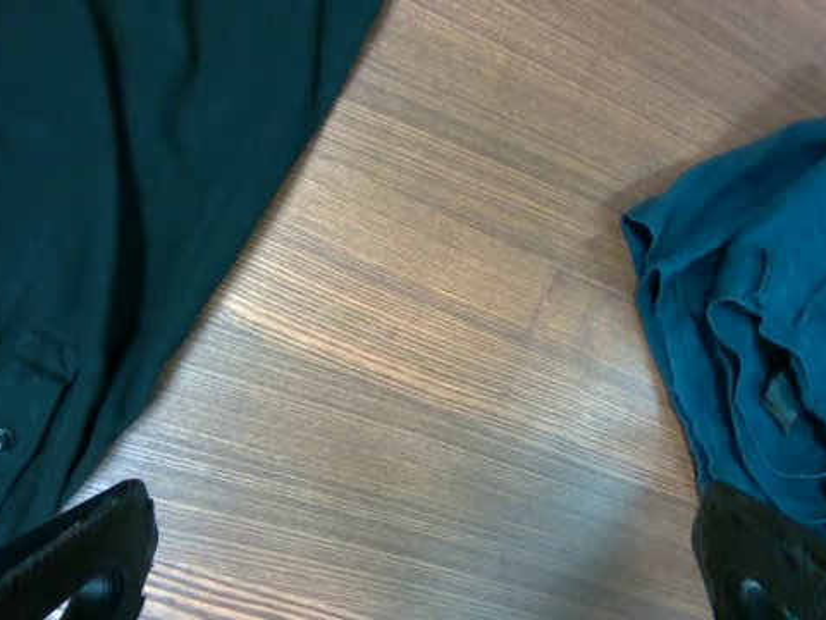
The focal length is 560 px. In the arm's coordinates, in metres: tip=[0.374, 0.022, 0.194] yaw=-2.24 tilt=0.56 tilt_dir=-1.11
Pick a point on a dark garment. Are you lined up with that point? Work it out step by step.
Dark garment: pixel (804, 247)
Spot straight below the gripper: (327, 391)
Gap right in the image ≈ 0.262 m
Gap up in the image ≈ 0.083 m
Image right, in the arm's axes = (cos(yaw), sin(yaw)) = (cos(-2.24), sin(-2.24)) = (-0.620, -0.784)
Image up, in the arm's axes = (-sin(yaw), cos(yaw)) = (0.784, -0.620)
Move = gap right × image right + gap up × image up = 0.262 × (-0.620, -0.784) + 0.083 × (0.784, -0.620) = (-0.097, -0.257) m
Target = tip + move = (0.374, 0.022) + (-0.097, -0.257) = (0.277, -0.235) m
Length of the move = √((-0.097)² + (-0.257)²) = 0.275 m
Lined up (within 0.02 m)? 0.275 ≥ 0.02, so no
